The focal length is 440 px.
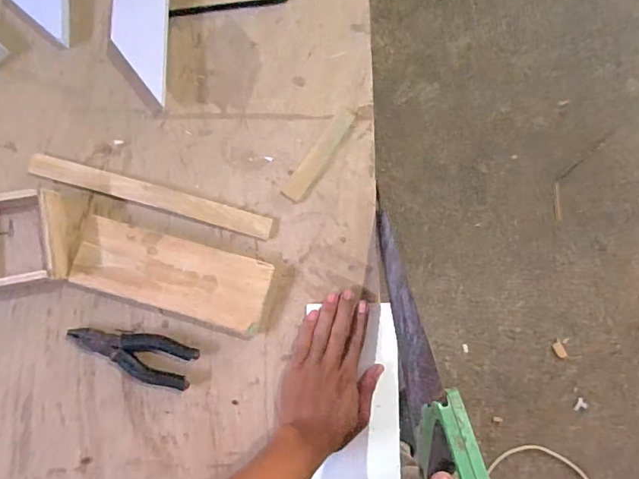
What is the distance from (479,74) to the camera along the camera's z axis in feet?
4.387

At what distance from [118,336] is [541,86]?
1.383 metres

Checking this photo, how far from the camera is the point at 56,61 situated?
55.4cm

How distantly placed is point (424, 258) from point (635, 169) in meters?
0.774

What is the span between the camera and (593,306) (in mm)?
1326

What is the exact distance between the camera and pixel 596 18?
142.6 cm

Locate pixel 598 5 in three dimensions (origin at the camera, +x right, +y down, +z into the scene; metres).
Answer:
(0.954, -0.800, 1.443)

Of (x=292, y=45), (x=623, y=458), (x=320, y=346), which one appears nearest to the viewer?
(x=320, y=346)

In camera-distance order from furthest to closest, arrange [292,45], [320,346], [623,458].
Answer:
1. [623,458]
2. [292,45]
3. [320,346]

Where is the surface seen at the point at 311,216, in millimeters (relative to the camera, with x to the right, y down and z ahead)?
(-9, -29, 561)

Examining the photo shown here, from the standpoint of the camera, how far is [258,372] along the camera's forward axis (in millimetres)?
538

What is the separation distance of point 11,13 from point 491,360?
133.1 centimetres

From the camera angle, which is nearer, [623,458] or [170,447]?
[170,447]

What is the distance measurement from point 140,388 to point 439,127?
3.608ft

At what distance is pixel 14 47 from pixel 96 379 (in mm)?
411

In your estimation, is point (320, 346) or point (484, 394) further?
point (484, 394)

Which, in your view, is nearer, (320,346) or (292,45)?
(320,346)

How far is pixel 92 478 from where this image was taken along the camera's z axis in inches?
20.52

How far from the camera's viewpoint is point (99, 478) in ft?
1.708

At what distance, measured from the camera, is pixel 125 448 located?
523mm

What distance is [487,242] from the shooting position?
133.6 cm

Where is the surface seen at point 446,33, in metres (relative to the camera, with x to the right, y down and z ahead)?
(0.412, -0.670, 1.392)

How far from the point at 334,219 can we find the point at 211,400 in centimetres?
26.4
